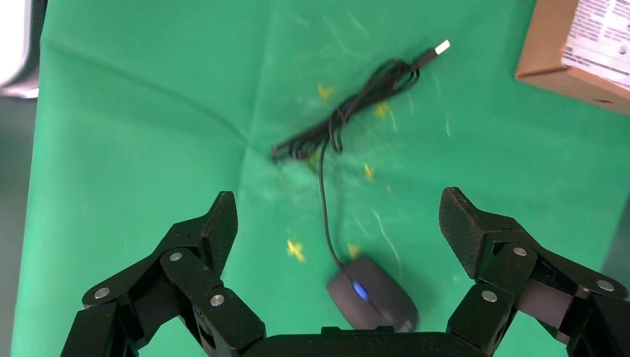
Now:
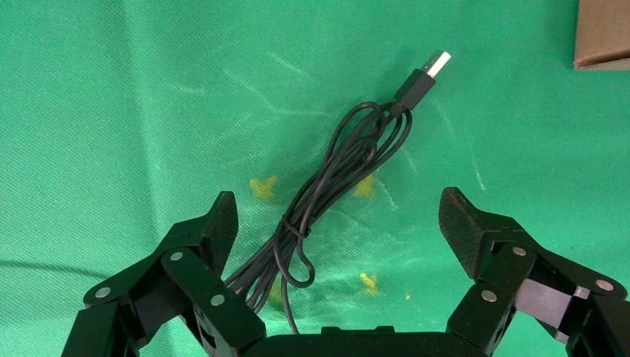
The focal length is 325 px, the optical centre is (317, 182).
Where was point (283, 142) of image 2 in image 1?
[343, 68]
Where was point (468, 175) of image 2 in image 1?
[441, 123]
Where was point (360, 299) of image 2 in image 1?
[361, 180]
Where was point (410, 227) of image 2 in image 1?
[401, 144]
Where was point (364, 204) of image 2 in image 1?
[378, 121]
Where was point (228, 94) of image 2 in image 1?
[321, 31]
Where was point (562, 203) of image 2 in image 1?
[491, 159]
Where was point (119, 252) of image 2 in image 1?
[231, 104]
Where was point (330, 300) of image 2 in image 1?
[344, 174]
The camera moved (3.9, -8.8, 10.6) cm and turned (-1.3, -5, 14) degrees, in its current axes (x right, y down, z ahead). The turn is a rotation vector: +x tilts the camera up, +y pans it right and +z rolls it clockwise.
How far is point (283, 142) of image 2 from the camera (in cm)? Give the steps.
In image 1: (343, 68)
Lens distortion: small
Without the rotation = (343, 68) rotated by (1.3, 5, -14) degrees = (342, 52)
Disparity in y = 52 - 142 = -90 px
Pixels from centre = 52 - 182 = -130 px
Depth = (focal length * move down - pixels from centre * move ahead) / disparity = (325 * (-8.8) - (-130) * 10.6) / (-90) = (-2860 - (-1378)) / (-90) = -1482 / (-90) = 16.5 cm
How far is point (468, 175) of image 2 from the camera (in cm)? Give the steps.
In image 1: (441, 123)
Lens distortion: small
Without the rotation = (441, 123) rotated by (1.3, 5, -14) degrees = (455, 80)
Disparity in y = 80 - 175 = -95 px
Pixels from centre = 80 - 182 = -102 px
Depth = (focal length * move down - pixels from centre * move ahead) / disparity = (325 * (-8.8) - (-102) * 10.6) / (-95) = (-2860 - (-1081.2)) / (-95) = -1778.8 / (-95) = 18.7 cm
